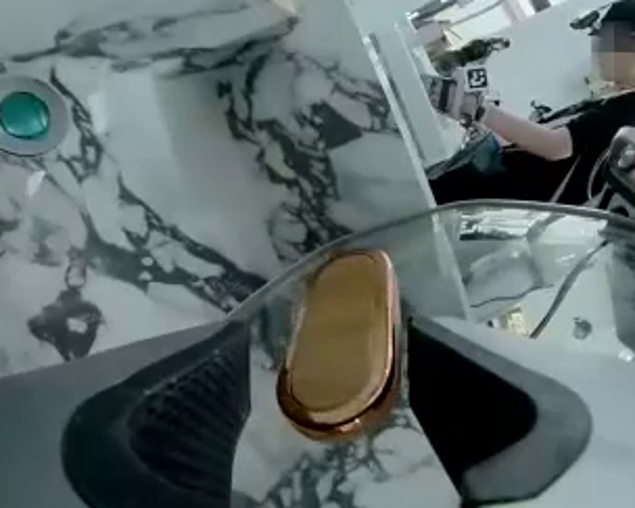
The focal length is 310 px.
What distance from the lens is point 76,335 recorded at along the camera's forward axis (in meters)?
0.170

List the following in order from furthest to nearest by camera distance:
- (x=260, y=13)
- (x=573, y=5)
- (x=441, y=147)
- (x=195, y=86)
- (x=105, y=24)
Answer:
(x=573, y=5)
(x=441, y=147)
(x=195, y=86)
(x=260, y=13)
(x=105, y=24)

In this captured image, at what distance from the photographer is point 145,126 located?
23.1cm

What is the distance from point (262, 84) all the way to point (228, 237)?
0.156 metres

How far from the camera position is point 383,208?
10.47 inches

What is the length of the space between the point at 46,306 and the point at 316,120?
0.249 metres

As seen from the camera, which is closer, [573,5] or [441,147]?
[441,147]

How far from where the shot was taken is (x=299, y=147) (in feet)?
0.935

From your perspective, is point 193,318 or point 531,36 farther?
point 531,36

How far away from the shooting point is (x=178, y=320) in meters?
0.231

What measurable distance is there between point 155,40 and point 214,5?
0.057 metres

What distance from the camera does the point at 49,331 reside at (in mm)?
156

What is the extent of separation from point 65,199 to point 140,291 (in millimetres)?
80

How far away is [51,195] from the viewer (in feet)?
0.547

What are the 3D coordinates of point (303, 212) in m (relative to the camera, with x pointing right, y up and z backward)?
(-0.013, 0.040, -0.305)

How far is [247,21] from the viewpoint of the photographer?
8.30 inches

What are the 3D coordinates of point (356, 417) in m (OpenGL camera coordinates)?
(0.010, -0.045, -0.086)
